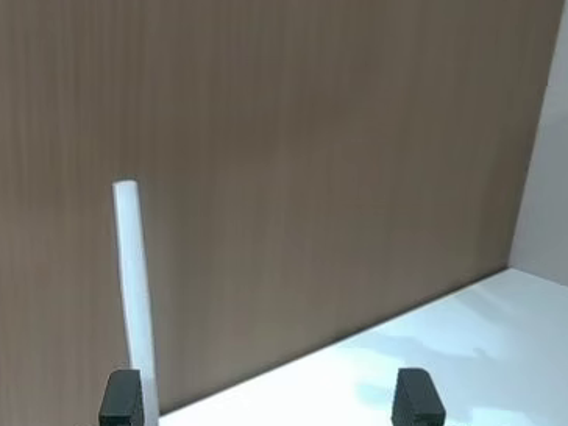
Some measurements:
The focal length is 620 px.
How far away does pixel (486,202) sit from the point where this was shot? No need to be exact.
736 millimeters

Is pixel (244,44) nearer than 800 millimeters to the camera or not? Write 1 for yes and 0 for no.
1

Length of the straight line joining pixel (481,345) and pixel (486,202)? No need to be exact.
195 millimeters

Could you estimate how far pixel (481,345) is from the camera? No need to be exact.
610 millimeters

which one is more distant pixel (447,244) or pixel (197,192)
pixel (447,244)

